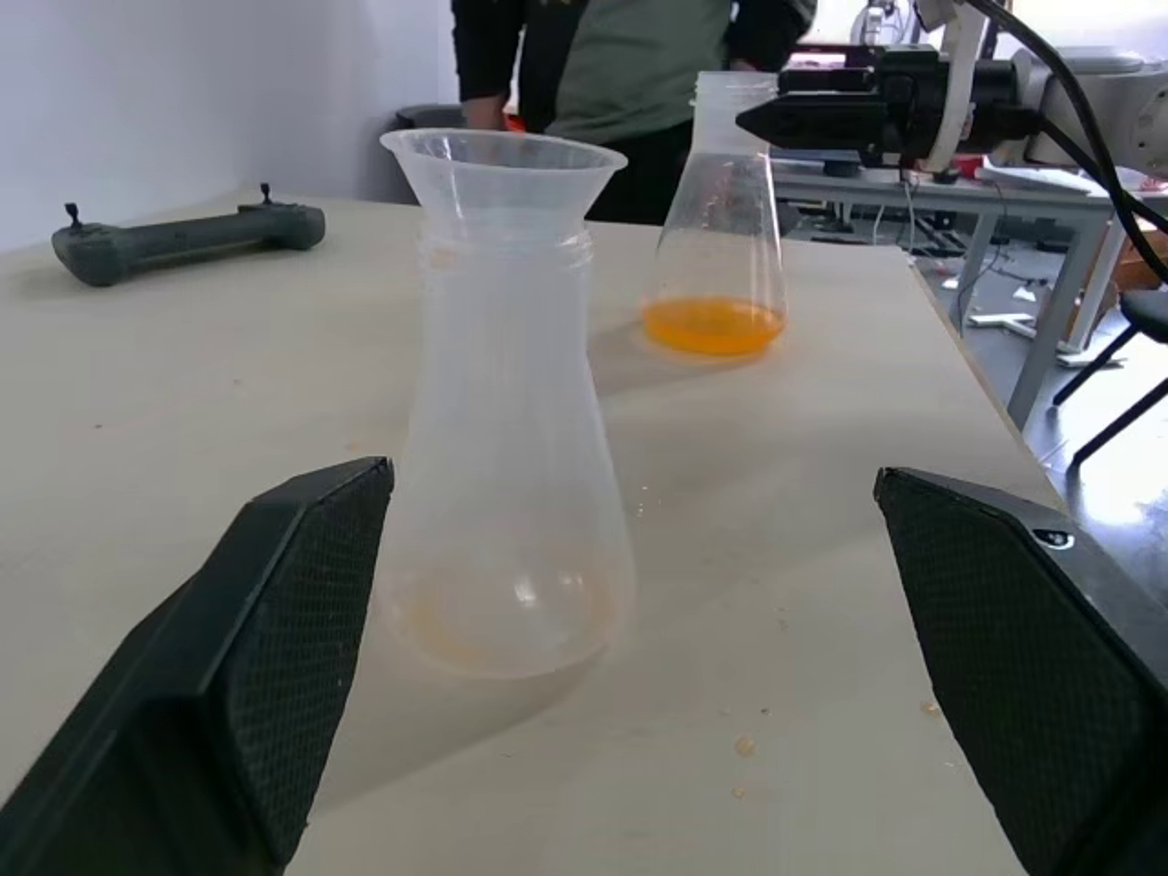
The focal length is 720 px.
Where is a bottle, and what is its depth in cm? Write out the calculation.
Pixel: (716, 302)
Edges: (714, 73), (714, 354)
Size in pixels = 354 − 73 = 281 px
Actual size ≈ 16.0 cm
Depth = focal length × actual size / size in pixels = 720 × 16.0 / 281 = 41.0 cm
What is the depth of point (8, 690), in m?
0.20
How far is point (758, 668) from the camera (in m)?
0.22
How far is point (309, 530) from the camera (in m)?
0.07
